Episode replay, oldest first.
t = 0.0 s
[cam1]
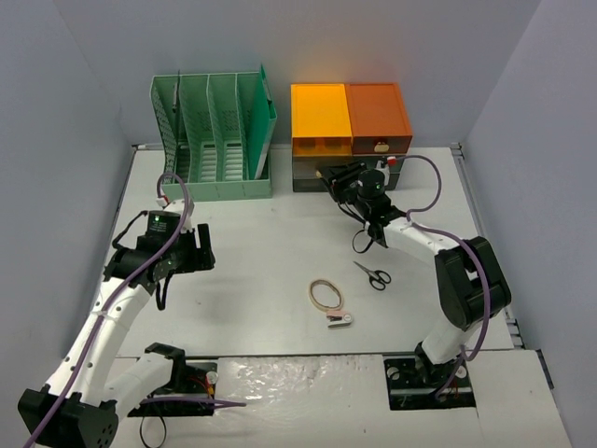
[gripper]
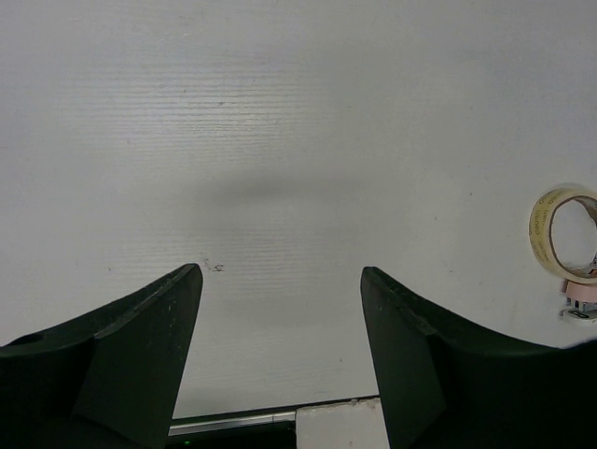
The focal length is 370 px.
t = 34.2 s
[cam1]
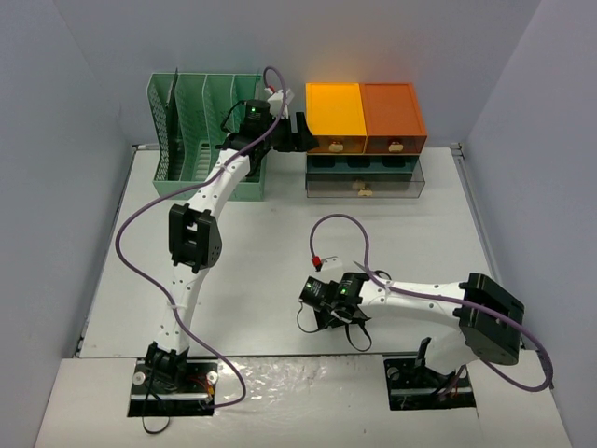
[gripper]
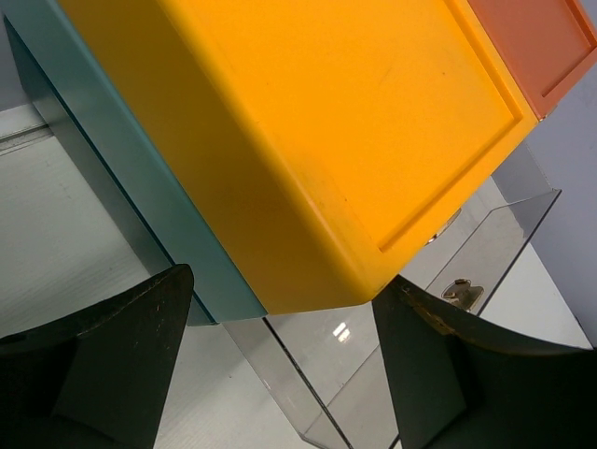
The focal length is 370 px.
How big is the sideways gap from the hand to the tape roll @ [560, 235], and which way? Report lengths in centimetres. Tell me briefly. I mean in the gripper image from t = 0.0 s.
For the tape roll @ [560, 235]: 26.3 cm right.
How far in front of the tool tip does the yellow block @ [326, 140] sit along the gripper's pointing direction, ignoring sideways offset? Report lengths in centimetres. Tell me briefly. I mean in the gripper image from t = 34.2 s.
About 2.0 cm.
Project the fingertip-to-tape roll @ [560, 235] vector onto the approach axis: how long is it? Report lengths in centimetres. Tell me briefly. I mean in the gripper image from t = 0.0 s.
13.9 cm in the pointing direction.
